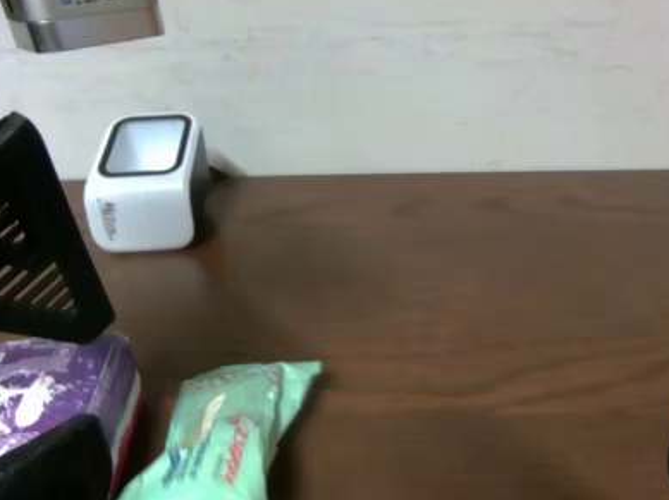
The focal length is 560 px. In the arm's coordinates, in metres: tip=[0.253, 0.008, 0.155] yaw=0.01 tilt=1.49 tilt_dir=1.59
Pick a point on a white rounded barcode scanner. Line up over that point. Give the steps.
White rounded barcode scanner: at (150, 172)
Going straight down, the gripper lands: below the picture
Gap right in the picture ≈ -0.197 m
Gap up in the picture ≈ 0.368 m
Picture right, in the arm's axes = (cos(yaw), sin(yaw)) = (cos(0.01), sin(0.01)) = (1.000, 0.010)
Picture up, in the arm's axes = (-sin(yaw), cos(yaw)) = (-0.010, 1.000)
Move = gap right × picture right + gap up × picture up = -0.197 × (1.000, 0.010) + 0.368 × (-0.010, 1.000) = (-0.201, 0.366) m
New position = tip + move = (0.253, 0.008) + (-0.201, 0.366) = (0.052, 0.374) m
Distance to move = √((-0.201)² + 0.366²) = 0.418 m
Lined up before the move (within 0.02 m)? 0.418 ≥ 0.02, so no
